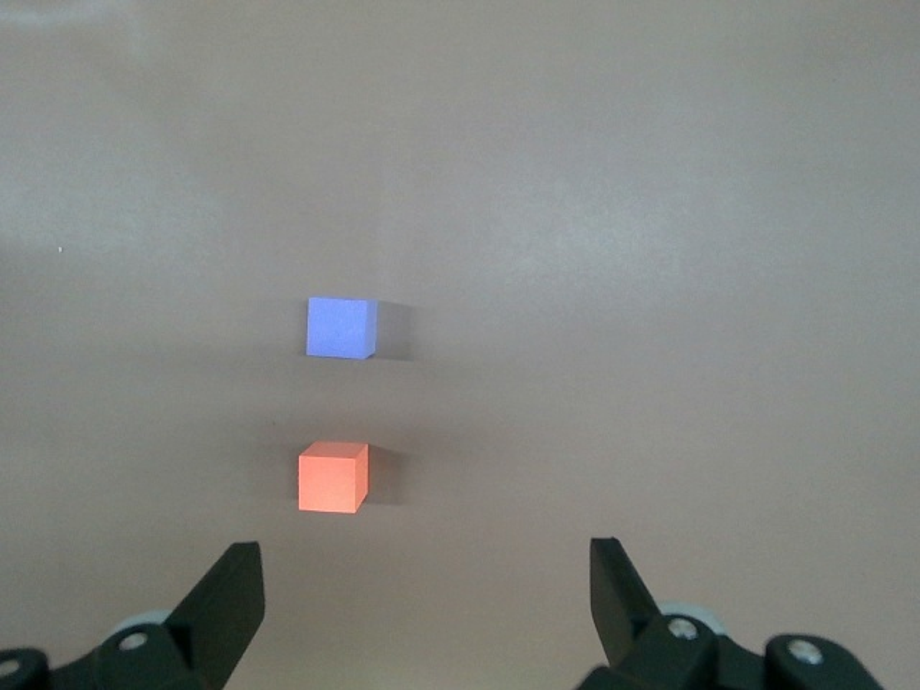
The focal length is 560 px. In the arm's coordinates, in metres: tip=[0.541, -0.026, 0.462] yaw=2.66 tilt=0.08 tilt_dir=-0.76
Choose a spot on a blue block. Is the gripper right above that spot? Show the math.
Blue block: pixel (339, 324)
Spot straight below the gripper: (481, 361)
Gap right in the image ≈ -0.140 m
Gap up in the image ≈ 0.046 m
Image right, in the arm's axes = (cos(yaw), sin(yaw)) = (cos(2.66), sin(2.66)) = (-0.886, 0.463)
Image up, in the arm's axes = (-sin(yaw), cos(yaw)) = (-0.463, -0.886)
Move = gap right · image right + gap up · image up = -0.140 · (-0.886, 0.463) + 0.046 · (-0.463, -0.886) = (0.103, -0.106) m
New position = tip + move = (0.541, -0.026) + (0.103, -0.106) = (0.644, -0.132) m
Distance to move = √(0.103² + (-0.106)²) = 0.148 m
Lined up (within 0.02 m)? 0.148 ≥ 0.02, so no
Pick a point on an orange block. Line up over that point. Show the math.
Orange block: pixel (334, 467)
Spot straight below the gripper: (481, 361)
Gap right in the image ≈ -0.155 m
Gap up in the image ≈ -0.106 m
Image right, in the arm's axes = (cos(yaw), sin(yaw)) = (cos(2.66), sin(2.66)) = (-0.886, 0.463)
Image up, in the arm's axes = (-sin(yaw), cos(yaw)) = (-0.463, -0.886)
Move = gap right · image right + gap up · image up = -0.155 · (-0.886, 0.463) + (-0.106) · (-0.463, -0.886) = (0.186, 0.022) m
New position = tip + move = (0.541, -0.026) + (0.186, 0.022) = (0.727, -0.004) m
Distance to move = √(0.186² + 0.022²) = 0.187 m
Lined up before moving (within 0.02 m)? 0.187 ≥ 0.02, so no
